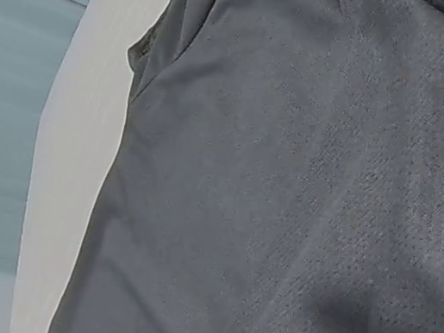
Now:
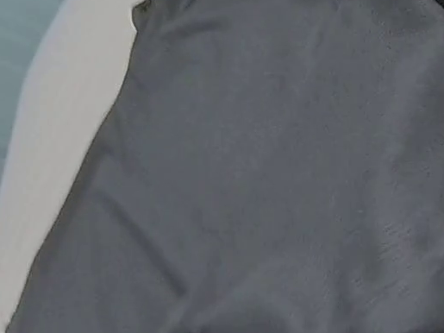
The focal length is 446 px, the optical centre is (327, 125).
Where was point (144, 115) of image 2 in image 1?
[147, 174]
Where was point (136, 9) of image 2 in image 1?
[132, 52]
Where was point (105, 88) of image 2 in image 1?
[110, 138]
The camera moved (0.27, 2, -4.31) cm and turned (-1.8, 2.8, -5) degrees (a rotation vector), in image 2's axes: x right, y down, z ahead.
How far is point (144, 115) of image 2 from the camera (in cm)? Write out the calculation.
Same point in image 1: (147, 174)
Lens distortion: too large to triangulate
Estimated depth ≈ 32.0 cm
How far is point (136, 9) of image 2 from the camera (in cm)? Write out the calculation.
Same point in image 1: (132, 52)
Lens distortion: too large to triangulate
Estimated depth ≈ 39.5 cm
